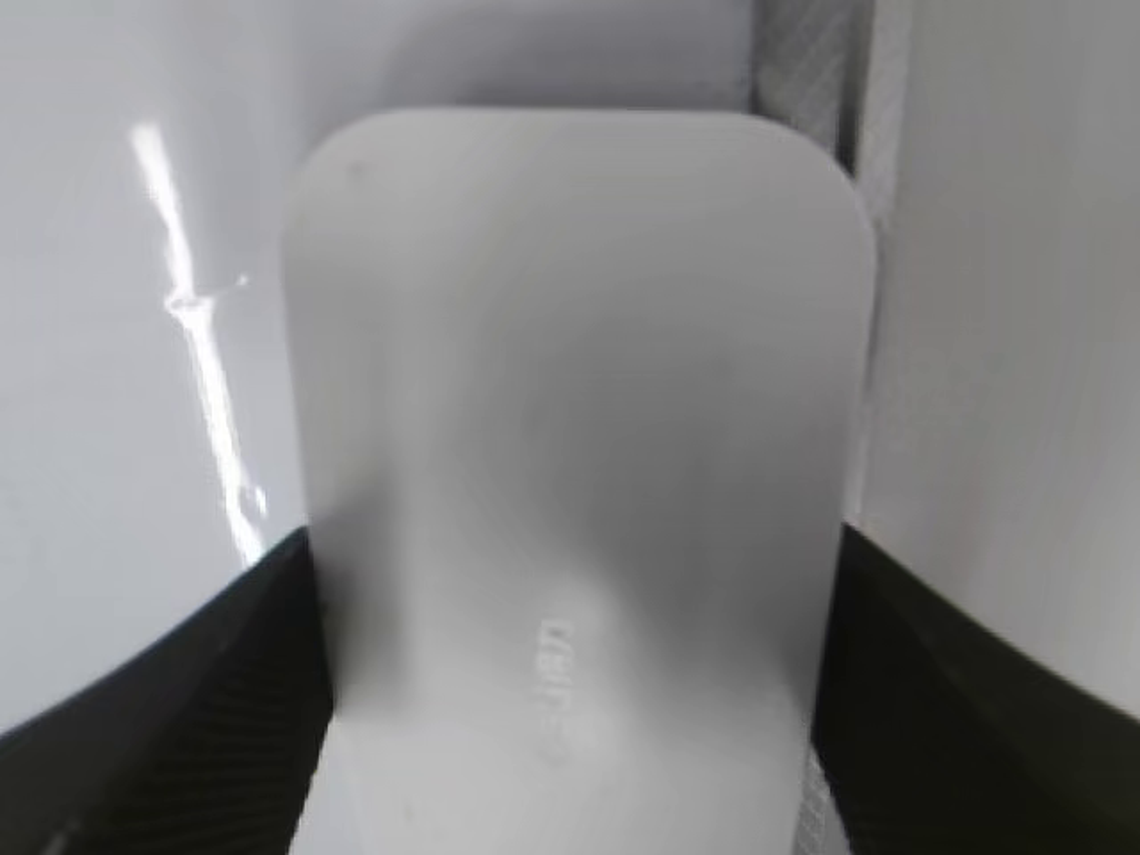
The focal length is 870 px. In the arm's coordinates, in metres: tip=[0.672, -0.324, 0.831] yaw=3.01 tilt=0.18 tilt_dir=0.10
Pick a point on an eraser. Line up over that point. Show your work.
Eraser: pixel (579, 464)
Spot straight below the gripper: (565, 578)
Error right in the image ≈ 0.003 m
Error up in the image ≈ 0.025 m
Image right, in the arm's axes = (cos(yaw), sin(yaw)) = (cos(3.01), sin(3.01)) = (-0.991, 0.131)
Image up, in the arm's axes = (-sin(yaw), cos(yaw)) = (-0.131, -0.991)
Move = error right × image right + error up × image up = 0.003 × (-0.991, 0.131) + 0.025 × (-0.131, -0.991) = (-0.006, -0.024) m
Goal = tip + move = (0.672, -0.324) + (-0.006, -0.024) = (0.666, -0.348) m
Distance to move = √((-0.006)² + (-0.024)²) = 0.025 m
Lined up before the move (within 0.02 m)? 0.025 ≥ 0.02, so no
